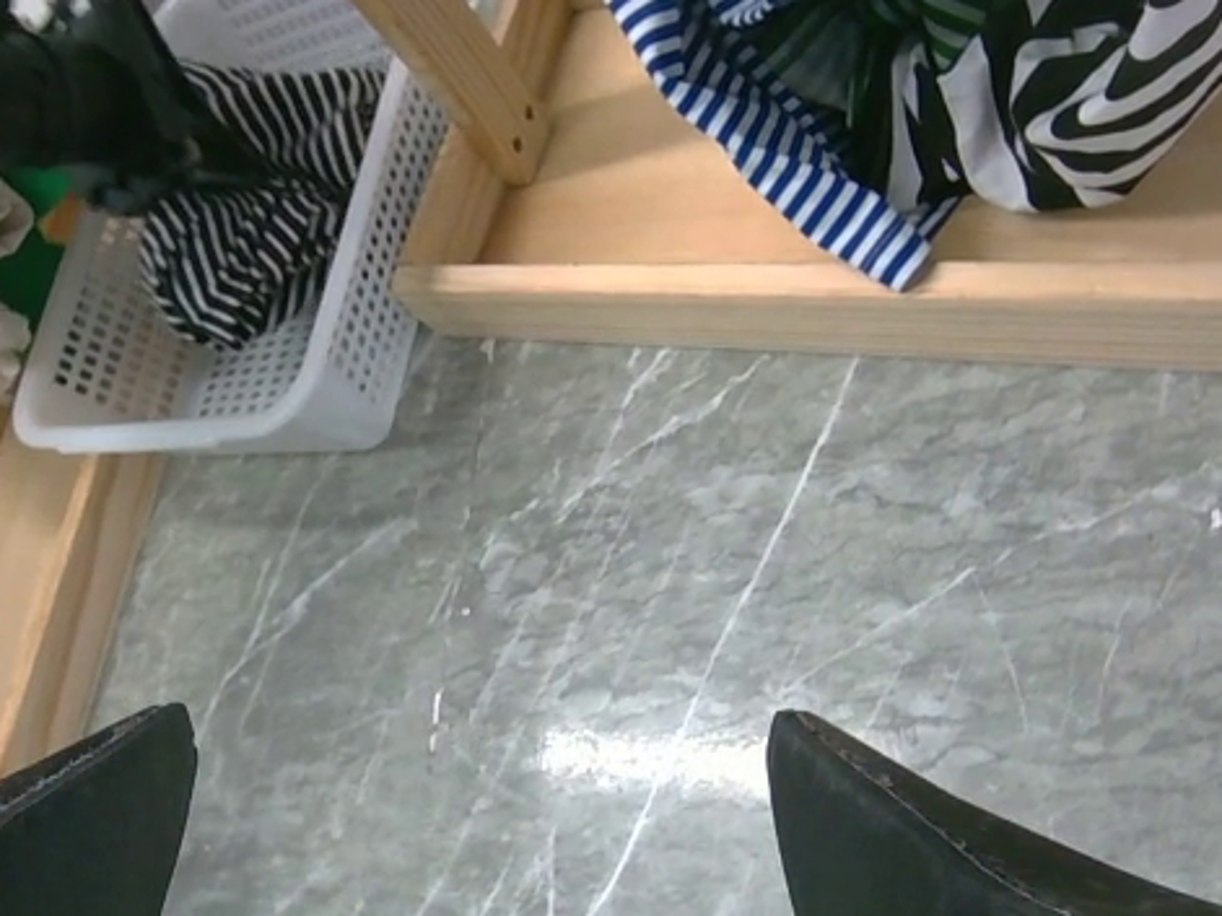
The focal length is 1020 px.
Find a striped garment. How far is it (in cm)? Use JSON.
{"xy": [234, 260], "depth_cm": 56.4}
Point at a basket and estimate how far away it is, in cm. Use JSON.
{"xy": [112, 385], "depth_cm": 67.6}
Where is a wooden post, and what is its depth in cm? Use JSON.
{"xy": [429, 27], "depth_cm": 51.4}
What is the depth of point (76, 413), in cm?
65.1
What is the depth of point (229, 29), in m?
0.701
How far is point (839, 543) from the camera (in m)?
0.442
